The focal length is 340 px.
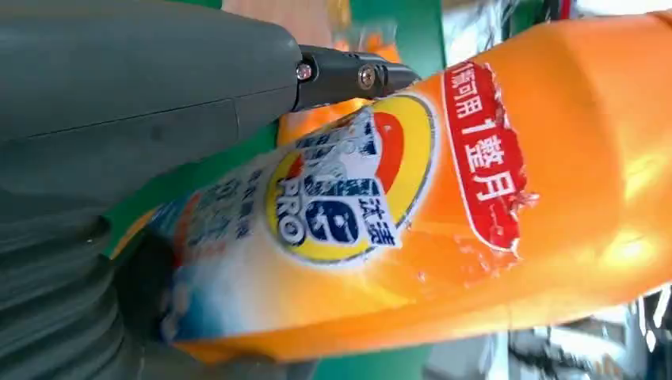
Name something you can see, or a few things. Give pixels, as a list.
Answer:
- labelled bottle [444, 199]

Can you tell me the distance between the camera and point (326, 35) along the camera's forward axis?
42.6cm

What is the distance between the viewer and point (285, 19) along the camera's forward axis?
36.8 cm
